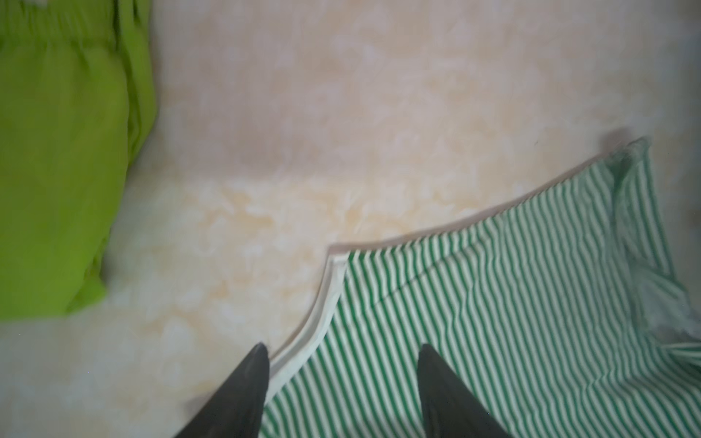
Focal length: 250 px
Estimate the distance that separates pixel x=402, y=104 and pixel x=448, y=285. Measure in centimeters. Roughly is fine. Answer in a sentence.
The actual distance between pixel x=402, y=104 and pixel x=448, y=285 is close to 16 centimetres.

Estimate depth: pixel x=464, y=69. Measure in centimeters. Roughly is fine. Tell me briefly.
The range from the camera to pixel x=464, y=69 is 23 centimetres.

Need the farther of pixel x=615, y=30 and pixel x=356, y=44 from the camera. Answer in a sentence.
Of pixel x=615, y=30 and pixel x=356, y=44, the camera is farther from pixel x=615, y=30.

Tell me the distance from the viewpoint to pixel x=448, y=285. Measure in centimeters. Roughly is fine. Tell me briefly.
The image puts pixel x=448, y=285 at a depth of 23 centimetres.

